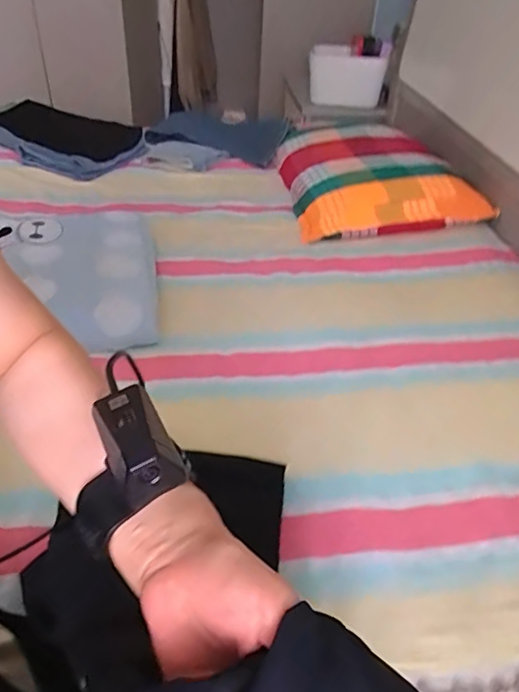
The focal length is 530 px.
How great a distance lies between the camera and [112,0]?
1783 millimetres

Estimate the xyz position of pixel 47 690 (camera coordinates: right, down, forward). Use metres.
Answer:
(-0.181, 0.296, 0.457)

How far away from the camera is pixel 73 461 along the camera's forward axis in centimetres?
32.0

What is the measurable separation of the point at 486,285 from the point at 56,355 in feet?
2.814

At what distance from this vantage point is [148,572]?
0.894 ft

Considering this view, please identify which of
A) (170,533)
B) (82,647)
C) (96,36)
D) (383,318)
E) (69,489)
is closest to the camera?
(170,533)

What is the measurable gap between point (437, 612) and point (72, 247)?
32.21 inches

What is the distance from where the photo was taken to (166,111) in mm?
2315

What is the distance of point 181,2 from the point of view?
2.141 m

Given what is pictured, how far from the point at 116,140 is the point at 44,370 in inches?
54.50

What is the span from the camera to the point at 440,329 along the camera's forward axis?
35.14 inches

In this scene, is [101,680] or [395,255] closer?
[101,680]

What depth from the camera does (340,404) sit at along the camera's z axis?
74.3cm

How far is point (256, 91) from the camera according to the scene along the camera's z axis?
91.45 inches

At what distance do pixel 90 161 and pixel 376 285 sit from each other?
79.3cm

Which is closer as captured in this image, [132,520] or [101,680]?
[132,520]

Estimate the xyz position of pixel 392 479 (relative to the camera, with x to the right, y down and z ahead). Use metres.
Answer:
(0.158, 0.159, 0.636)

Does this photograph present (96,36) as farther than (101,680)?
Yes

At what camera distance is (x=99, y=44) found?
1.917 meters

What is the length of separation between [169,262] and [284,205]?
40.3 centimetres

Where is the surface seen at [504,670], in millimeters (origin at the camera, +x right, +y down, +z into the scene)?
(221, 292, 480)

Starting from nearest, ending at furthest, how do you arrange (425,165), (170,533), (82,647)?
(170,533)
(82,647)
(425,165)

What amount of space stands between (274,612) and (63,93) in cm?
232.4
